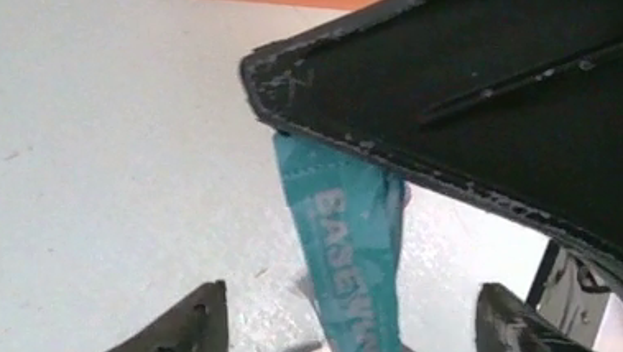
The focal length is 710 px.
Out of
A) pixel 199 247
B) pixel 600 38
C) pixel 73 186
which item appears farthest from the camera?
pixel 199 247

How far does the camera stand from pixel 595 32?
124mm

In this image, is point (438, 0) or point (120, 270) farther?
point (120, 270)

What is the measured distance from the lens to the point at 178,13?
29.7 centimetres

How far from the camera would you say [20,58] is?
252mm

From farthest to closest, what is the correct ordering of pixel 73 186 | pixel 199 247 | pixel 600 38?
pixel 199 247
pixel 73 186
pixel 600 38

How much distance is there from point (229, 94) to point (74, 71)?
0.235 ft

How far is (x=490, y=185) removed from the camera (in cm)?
12.7

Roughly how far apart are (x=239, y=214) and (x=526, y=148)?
0.21m

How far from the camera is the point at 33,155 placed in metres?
0.26

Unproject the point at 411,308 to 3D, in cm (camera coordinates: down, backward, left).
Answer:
(8.1, -42.5, -6.2)

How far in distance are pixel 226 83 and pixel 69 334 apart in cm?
12.3

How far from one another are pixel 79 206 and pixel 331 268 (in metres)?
0.16

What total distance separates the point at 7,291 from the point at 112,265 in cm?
4.1

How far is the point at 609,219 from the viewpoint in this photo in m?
0.13

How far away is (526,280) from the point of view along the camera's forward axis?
53.2 centimetres

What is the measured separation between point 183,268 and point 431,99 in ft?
0.65

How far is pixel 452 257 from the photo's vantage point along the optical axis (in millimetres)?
455

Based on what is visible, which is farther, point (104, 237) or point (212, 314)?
point (104, 237)

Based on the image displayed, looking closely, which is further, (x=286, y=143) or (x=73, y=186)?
(x=73, y=186)

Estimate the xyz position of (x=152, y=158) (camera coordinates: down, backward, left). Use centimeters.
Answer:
(-0.7, -29.1, 6.4)

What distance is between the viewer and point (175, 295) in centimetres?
30.2

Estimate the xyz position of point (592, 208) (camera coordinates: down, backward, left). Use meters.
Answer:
(0.006, -0.126, -0.052)
